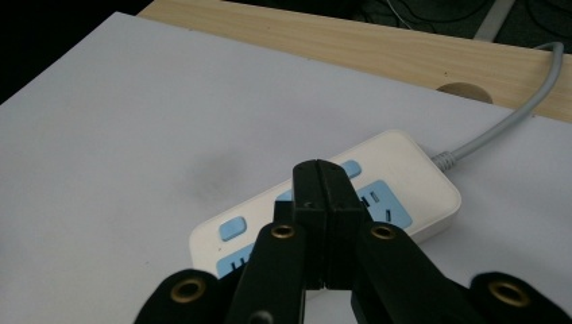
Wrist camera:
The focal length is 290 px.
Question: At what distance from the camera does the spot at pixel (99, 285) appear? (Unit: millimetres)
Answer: About 232 millimetres.

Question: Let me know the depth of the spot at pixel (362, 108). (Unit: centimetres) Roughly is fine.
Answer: About 26 centimetres.

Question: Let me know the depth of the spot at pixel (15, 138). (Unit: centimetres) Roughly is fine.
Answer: About 38 centimetres.

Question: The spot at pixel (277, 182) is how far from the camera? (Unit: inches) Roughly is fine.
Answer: About 9 inches.

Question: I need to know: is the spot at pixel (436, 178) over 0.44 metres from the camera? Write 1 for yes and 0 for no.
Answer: 0

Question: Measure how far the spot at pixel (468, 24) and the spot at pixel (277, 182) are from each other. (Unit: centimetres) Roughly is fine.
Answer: About 143 centimetres.

